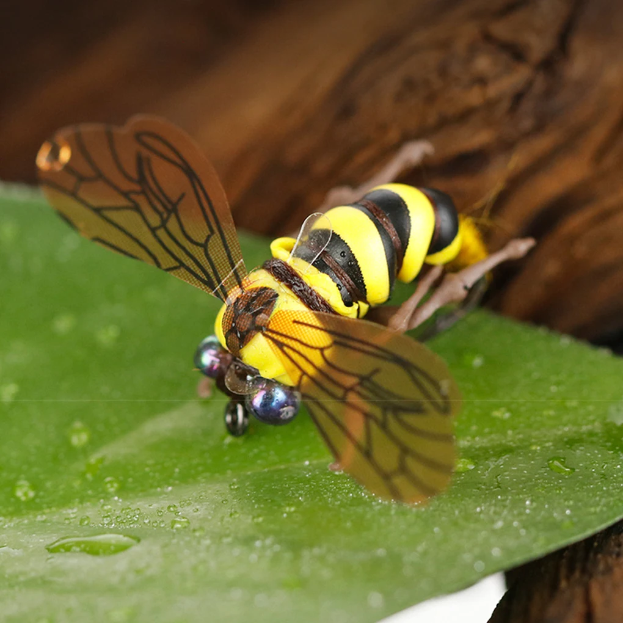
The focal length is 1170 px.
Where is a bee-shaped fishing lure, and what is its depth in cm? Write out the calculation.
Location: (283, 295)
Edge pixels: (59, 131), (452, 422)
Apparent size = √((452 − 59)² + (422 − 131)²) = 489 px
True size ≈ 5.4 cm
Depth = focal length × true size / apparent size = 1170 × 5.4 / 489 = 12.9 cm
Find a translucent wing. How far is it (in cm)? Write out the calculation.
Location: (145, 198)
Edge pixels: (54, 136), (246, 271)
Apparent size = √((246 − 54)² + (271 − 136)²) = 235 px
True size ≈ 2.7 cm
Depth = focal length × true size / apparent size = 1170 × 2.7 / 235 = 13.4 cm
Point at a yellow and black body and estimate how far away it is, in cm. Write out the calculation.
Location: (351, 262)
Edge pixels: (217, 335), (454, 208)
Apparent size = √((454 − 217)² + (335 − 208)²) = 269 px
True size ≈ 3.0 cm
Depth = focal length × true size / apparent size = 1170 × 3.0 / 269 = 13.0 cm
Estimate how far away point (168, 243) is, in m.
0.135
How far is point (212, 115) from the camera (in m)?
0.169
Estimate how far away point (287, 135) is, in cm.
16.1
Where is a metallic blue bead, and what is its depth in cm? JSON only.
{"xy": [274, 403], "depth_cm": 12.4}
